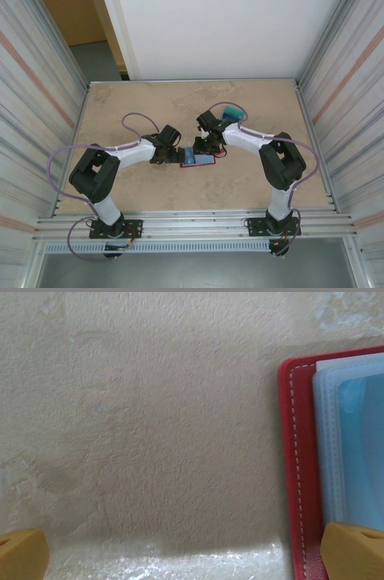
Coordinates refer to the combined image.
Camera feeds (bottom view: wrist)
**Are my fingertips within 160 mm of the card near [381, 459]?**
Yes.

